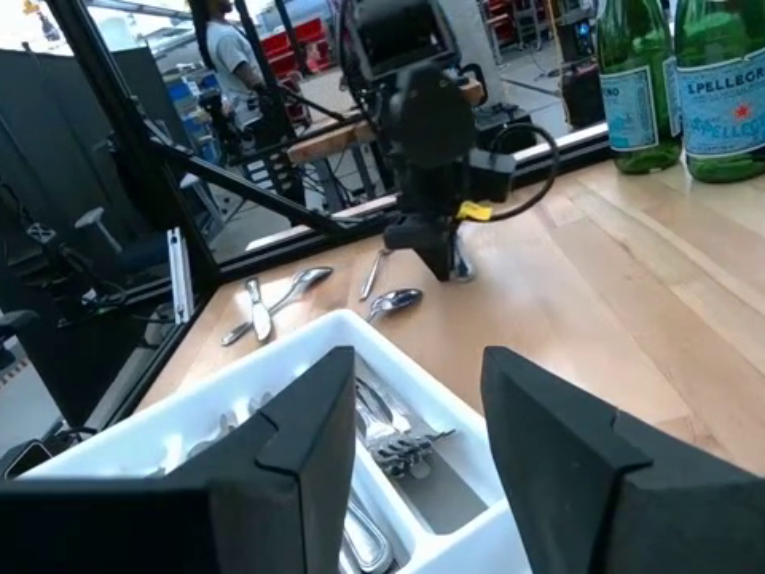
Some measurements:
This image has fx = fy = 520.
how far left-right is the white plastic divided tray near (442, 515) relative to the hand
Right: 2.7 centimetres.
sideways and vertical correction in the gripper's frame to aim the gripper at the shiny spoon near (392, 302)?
Right: 0.8 centimetres, down: 14.9 centimetres.
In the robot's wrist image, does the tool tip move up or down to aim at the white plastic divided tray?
Down.
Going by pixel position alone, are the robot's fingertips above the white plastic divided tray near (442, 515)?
Yes.
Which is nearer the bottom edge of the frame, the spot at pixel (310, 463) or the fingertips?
The spot at pixel (310, 463).
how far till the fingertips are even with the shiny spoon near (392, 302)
40.7 centimetres.
